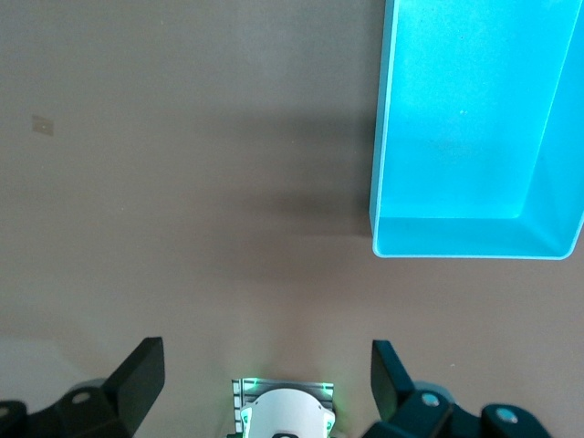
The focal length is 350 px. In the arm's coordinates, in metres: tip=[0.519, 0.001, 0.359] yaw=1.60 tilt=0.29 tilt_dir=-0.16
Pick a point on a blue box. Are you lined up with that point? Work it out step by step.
Blue box: at (479, 154)
Spot straight below the gripper: (297, 163)
Offset right in the image ~ 0.246 m
Offset up in the image ~ 0.013 m
Image right, in the arm's axes = (cos(yaw), sin(yaw)) = (cos(1.60), sin(1.60)) = (-0.029, 1.000)
Image up, in the arm's axes = (-sin(yaw), cos(yaw)) = (-1.000, -0.029)
Move = offset right * image right + offset up * image up = 0.246 * (-0.029, 1.000) + 0.013 * (-1.000, -0.029) = (-0.020, 0.246) m
New position = tip + move = (0.519, 0.001) + (-0.020, 0.246) = (0.499, 0.247) m
Length of the move = sqrt((-0.020)**2 + 0.246**2) = 0.247 m
Lined up (within 0.02 m)? 0.247 >= 0.02, so no
